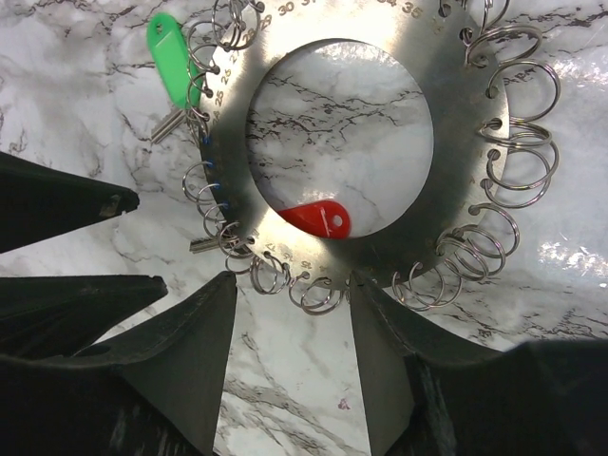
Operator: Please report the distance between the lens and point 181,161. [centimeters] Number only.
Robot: 21
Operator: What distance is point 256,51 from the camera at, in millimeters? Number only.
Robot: 165
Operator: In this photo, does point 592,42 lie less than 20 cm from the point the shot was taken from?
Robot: Yes.
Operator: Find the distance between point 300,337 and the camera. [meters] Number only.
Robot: 0.22
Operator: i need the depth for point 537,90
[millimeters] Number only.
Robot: 132
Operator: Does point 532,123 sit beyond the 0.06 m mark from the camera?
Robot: Yes.
